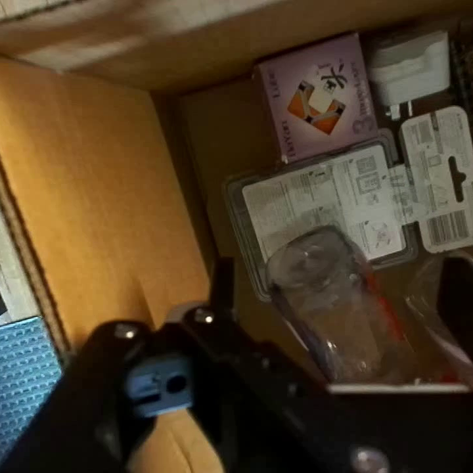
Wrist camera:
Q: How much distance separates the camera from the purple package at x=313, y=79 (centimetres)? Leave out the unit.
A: 27.4
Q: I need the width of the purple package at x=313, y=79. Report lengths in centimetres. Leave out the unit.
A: 5.8
